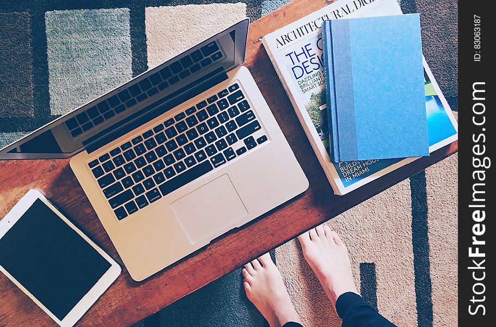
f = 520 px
How long would the laptop keyboard located at (176, 152) be if I held it up to a ruler?
(a) 27 cm
(b) 60 cm
=> (a) 27 cm
Length of the blue hardcover book (longest side)?
(a) 36 cm
(b) 9 cm
(c) 23 cm
(d) 14 cm
=> (c) 23 cm
Estimate the actual length of the black keyboard key located at (185, 177).
(a) 22 cm
(b) 33 cm
(c) 14 cm
(d) 9 cm
=> (d) 9 cm
